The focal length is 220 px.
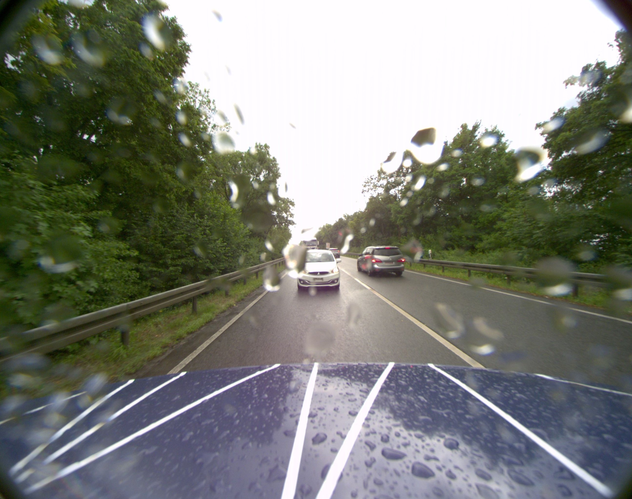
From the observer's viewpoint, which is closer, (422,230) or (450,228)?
(450,228)

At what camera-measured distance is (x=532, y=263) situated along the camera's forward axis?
385 inches

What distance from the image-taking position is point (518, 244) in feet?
34.6

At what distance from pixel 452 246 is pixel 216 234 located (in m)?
16.7

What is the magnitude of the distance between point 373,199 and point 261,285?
27.2 meters

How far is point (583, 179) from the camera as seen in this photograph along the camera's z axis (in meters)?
9.83

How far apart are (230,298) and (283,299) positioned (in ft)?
5.83

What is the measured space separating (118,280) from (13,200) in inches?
82.7

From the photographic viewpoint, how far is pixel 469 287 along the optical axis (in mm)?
8479

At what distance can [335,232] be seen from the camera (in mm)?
71464

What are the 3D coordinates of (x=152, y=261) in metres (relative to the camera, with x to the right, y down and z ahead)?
(-5.66, 0.33, 7.63)

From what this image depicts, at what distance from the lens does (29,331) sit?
2.94 m

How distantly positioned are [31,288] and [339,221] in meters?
70.4

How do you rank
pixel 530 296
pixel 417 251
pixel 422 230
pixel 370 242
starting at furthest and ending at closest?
pixel 370 242
pixel 422 230
pixel 417 251
pixel 530 296

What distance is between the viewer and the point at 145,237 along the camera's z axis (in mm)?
7157

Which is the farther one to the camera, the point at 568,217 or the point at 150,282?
the point at 568,217

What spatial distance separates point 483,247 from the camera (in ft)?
45.3

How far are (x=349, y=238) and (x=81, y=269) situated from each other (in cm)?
5405

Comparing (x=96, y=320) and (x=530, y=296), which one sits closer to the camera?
(x=96, y=320)

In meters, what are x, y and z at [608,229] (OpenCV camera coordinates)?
(9.73, -0.75, 7.41)

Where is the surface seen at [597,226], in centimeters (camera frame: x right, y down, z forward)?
(1006, -91, 798)

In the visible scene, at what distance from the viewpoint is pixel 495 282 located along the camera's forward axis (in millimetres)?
8943

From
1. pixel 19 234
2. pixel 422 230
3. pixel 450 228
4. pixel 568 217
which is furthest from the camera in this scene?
pixel 422 230
